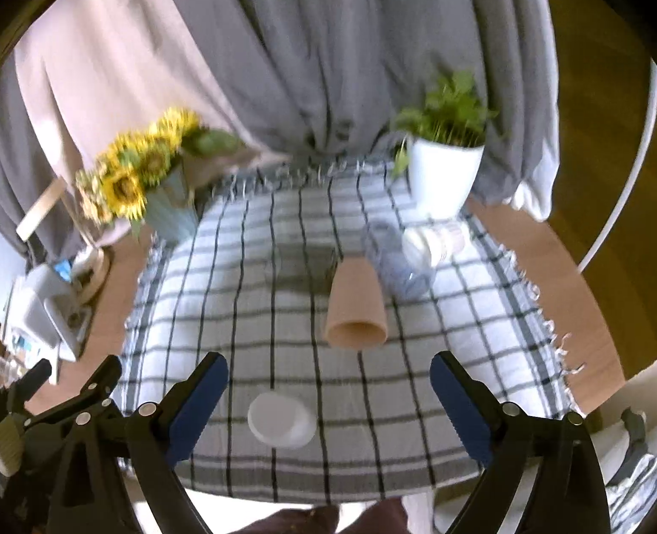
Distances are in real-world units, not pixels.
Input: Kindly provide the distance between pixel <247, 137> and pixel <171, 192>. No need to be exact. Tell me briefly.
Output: The estimated distance from pixel <171, 192> to pixel <247, 137> is 240 millimeters.
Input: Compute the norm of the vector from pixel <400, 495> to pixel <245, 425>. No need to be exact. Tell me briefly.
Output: The distance from pixel <400, 495> to pixel <245, 425> is 209 millimeters.
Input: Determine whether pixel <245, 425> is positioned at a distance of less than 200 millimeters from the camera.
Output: No
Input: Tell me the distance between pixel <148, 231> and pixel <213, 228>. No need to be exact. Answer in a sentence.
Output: The segment joining pixel <148, 231> and pixel <213, 228> has a length of 251 millimeters.
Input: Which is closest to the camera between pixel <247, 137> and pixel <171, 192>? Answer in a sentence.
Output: In this photo, of pixel <247, 137> and pixel <171, 192>, the one closer to the camera is pixel <171, 192>.
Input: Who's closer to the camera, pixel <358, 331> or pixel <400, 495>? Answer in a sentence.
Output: Of pixel <358, 331> and pixel <400, 495>, the camera is closer to pixel <400, 495>.
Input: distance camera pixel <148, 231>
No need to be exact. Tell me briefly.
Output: From the lens, pixel <148, 231> is about 599 millimeters away.
